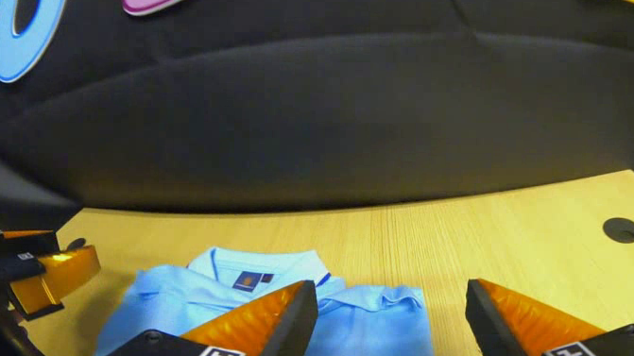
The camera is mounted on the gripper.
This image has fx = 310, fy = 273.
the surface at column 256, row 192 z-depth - 0.410 m
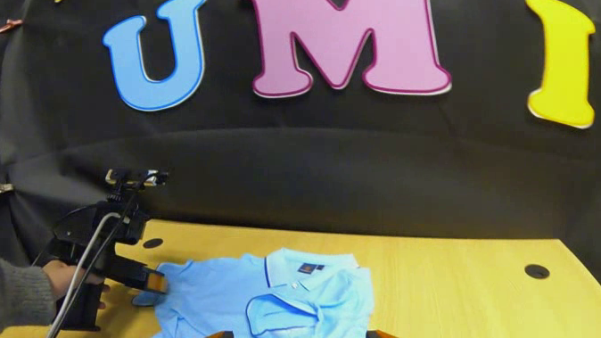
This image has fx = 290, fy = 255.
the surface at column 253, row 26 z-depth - 0.464 m
